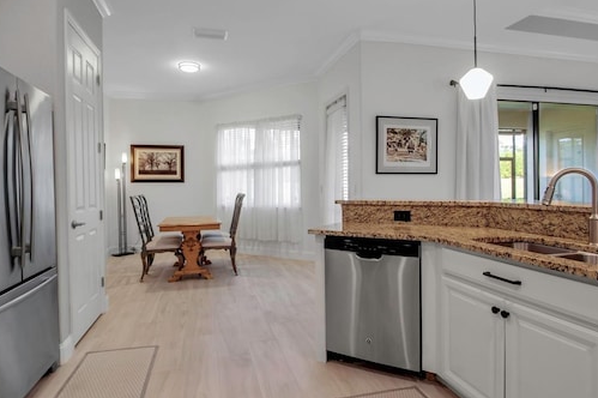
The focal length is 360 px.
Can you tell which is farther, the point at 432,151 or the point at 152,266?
the point at 152,266

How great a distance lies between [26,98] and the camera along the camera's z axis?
1.92 meters

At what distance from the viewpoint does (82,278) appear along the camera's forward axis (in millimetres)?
2704

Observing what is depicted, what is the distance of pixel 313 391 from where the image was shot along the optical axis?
2081 millimetres

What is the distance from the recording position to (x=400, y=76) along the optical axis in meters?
4.07

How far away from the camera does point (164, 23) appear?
3634mm

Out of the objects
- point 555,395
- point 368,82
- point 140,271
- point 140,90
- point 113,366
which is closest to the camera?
point 555,395

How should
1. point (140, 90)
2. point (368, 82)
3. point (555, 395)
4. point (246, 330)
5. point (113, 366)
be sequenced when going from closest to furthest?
1. point (555, 395)
2. point (113, 366)
3. point (246, 330)
4. point (368, 82)
5. point (140, 90)

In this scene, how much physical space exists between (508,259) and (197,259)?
12.3ft

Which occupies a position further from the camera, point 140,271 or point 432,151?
point 140,271

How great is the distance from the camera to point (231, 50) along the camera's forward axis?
4402mm

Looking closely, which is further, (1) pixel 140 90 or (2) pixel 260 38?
(1) pixel 140 90

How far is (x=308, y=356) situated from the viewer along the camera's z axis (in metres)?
2.50

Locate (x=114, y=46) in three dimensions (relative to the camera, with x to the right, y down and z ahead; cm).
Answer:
(-220, -182, 423)

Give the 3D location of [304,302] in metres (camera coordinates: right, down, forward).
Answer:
(0.06, 1.04, 3.65)

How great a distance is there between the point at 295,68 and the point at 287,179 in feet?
5.47

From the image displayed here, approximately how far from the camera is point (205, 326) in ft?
9.95

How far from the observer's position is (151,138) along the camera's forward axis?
6384 mm

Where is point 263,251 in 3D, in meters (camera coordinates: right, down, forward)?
(-0.62, 0.88, 6.13)

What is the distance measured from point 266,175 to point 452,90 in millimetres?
2998

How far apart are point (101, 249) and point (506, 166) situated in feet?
15.1

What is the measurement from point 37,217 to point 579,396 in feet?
8.61

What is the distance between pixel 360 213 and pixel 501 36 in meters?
2.96
